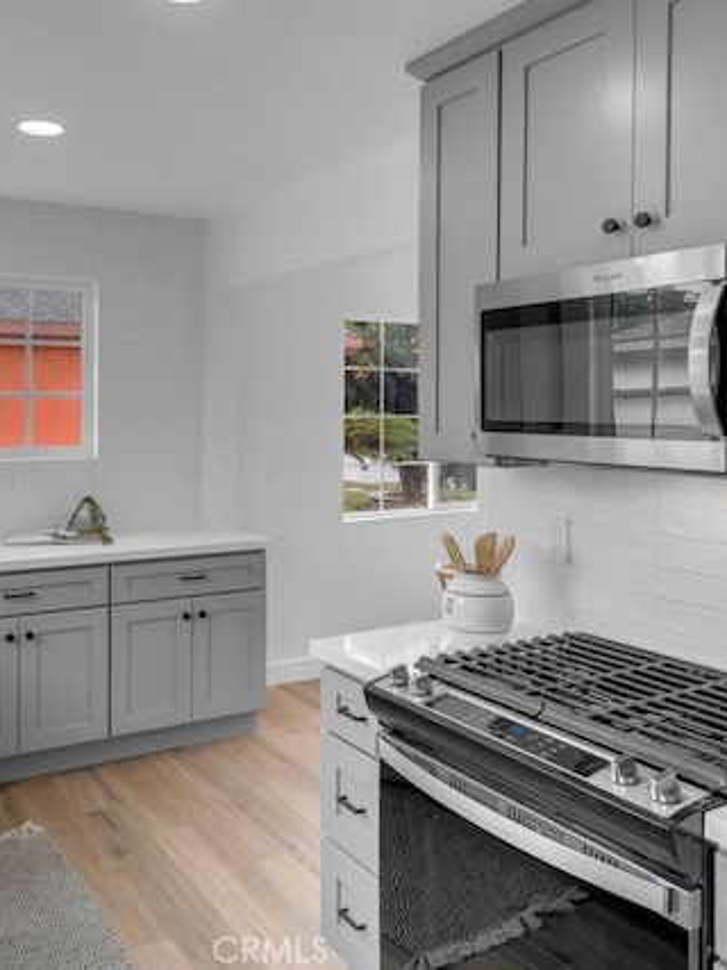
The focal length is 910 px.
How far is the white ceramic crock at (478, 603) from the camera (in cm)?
231.1
